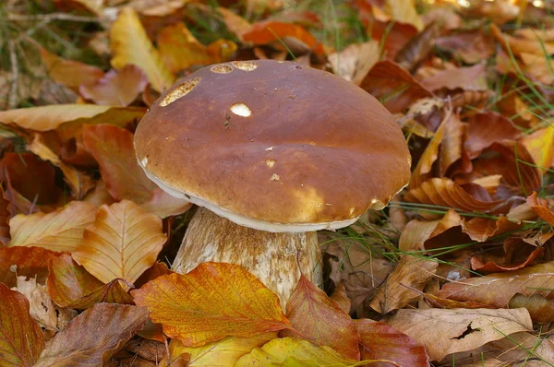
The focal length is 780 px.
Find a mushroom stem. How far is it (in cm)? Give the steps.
Position in the image: (251, 252)
Endpoints: (185, 237), (319, 266)
Size in the image = √((319 - 185)² + (266 - 237)²) = 137 px
Actual size ≈ 7.3 cm
Distance = focal length · actual size / size in the image = 780 · 7.3 / 137 = 41.6 cm
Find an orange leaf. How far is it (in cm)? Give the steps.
Position in the image: (210, 303)
Endpoints: (135, 300), (281, 309)
Size in the image = √((281 - 135)² + (309 - 300)²) = 146 px
Actual size ≈ 6.9 cm
Distance = focal length · actual size / size in the image = 780 · 6.9 / 146 = 36.9 cm
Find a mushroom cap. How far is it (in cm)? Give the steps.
Position in the image: (272, 146)
Endpoints: (137, 129), (408, 162)
Size in the image = √((408 - 137)² + (162 - 129)²) = 273 px
Actual size ≈ 12.9 cm
Distance = focal length · actual size / size in the image = 780 · 12.9 / 273 = 36.9 cm
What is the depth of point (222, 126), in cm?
37.1
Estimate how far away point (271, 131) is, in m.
0.369
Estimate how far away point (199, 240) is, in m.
0.424
